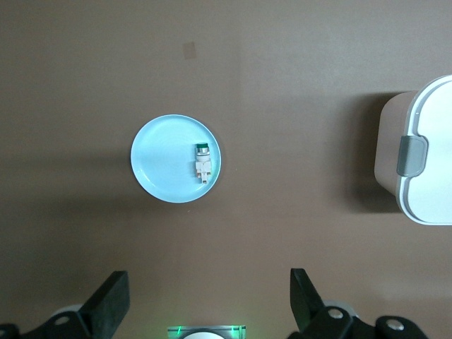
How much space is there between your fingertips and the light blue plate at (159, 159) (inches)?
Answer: From the fingertips, the distance to the light blue plate at (159, 159) comes to 17.3 in.
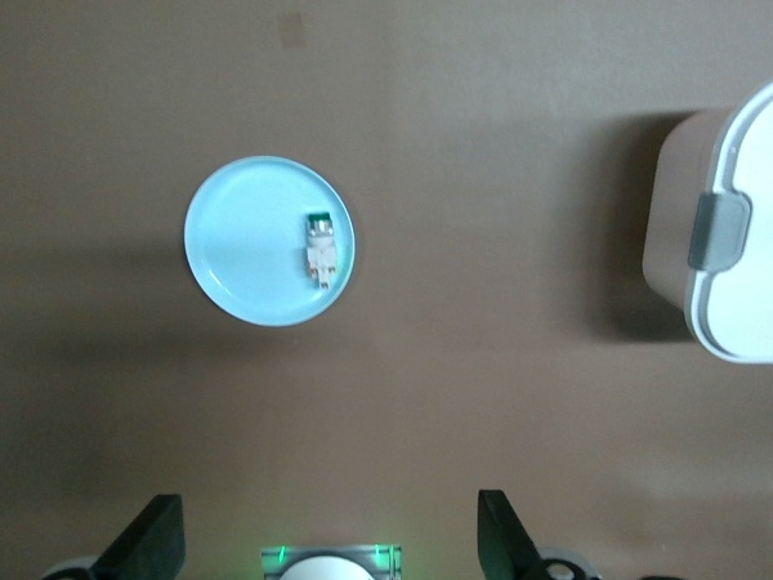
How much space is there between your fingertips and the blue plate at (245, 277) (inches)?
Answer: From the fingertips, the distance to the blue plate at (245, 277) comes to 17.1 in.
